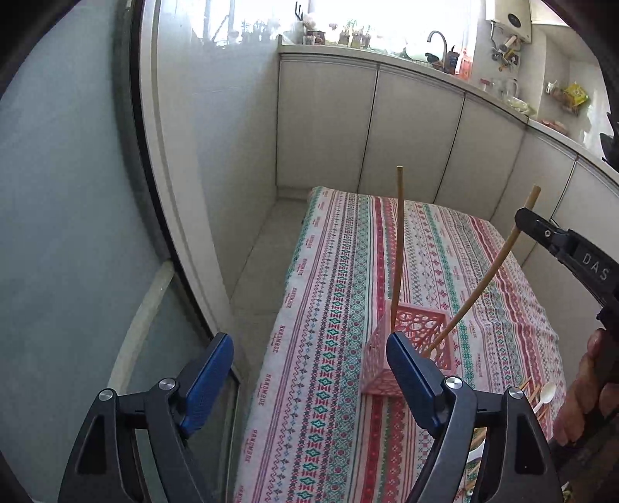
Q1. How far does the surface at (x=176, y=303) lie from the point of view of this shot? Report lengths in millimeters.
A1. 239 millimeters

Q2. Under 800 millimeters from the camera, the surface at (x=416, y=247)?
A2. yes

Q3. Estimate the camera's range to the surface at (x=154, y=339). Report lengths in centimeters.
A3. 19.0 centimeters

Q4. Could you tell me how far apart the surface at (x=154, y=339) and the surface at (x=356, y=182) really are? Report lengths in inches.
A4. 42.1 inches

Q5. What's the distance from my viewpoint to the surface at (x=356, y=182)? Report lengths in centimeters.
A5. 106.7 centimeters

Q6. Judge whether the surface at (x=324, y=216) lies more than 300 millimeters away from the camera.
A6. yes

